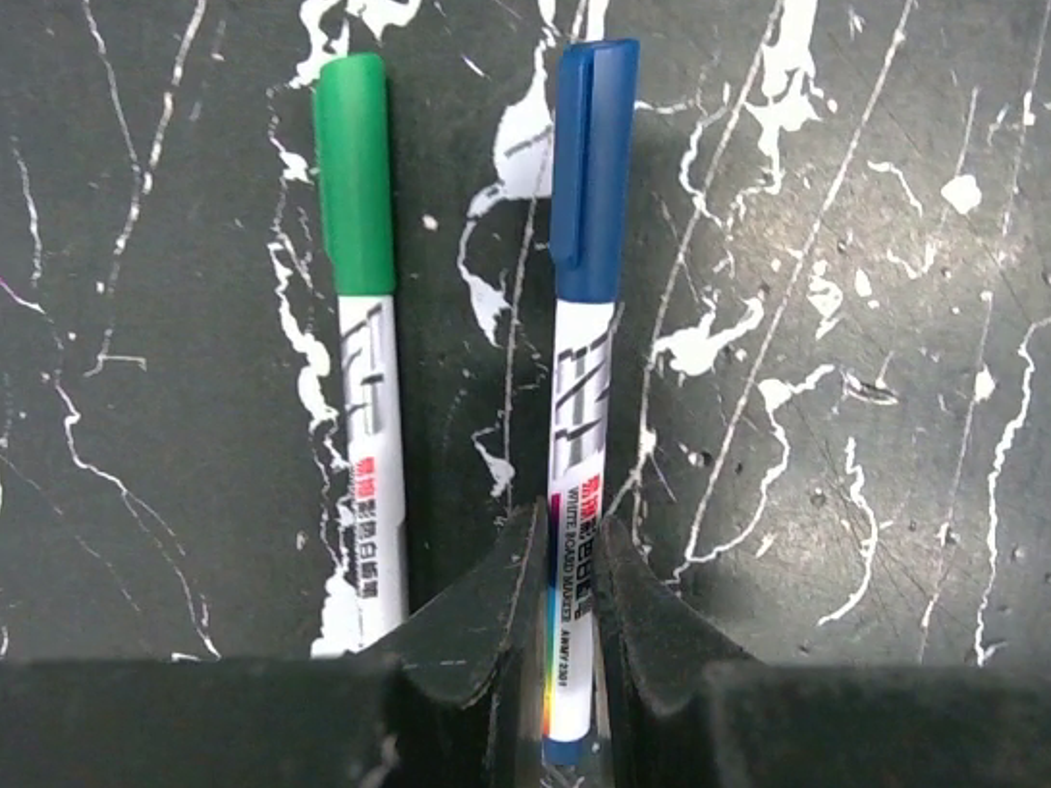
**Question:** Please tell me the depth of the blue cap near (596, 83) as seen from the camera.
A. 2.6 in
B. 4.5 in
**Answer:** B

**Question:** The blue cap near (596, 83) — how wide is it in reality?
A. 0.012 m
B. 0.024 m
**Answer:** A

